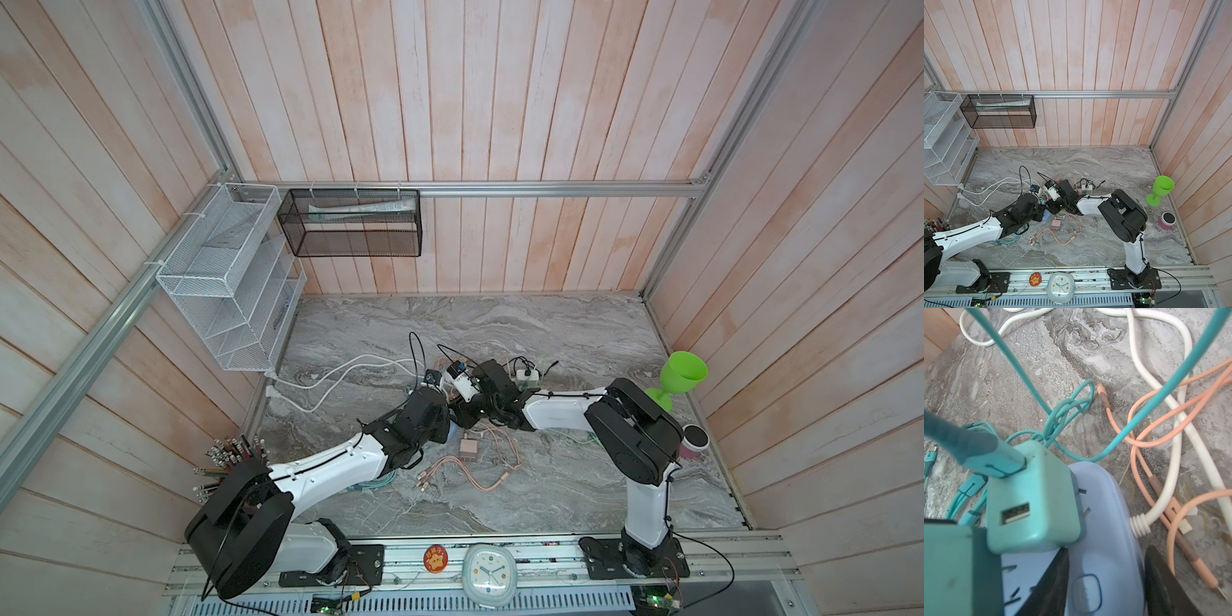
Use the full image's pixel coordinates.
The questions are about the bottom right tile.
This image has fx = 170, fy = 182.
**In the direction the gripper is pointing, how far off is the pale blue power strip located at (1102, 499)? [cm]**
Close to 1.9 cm.

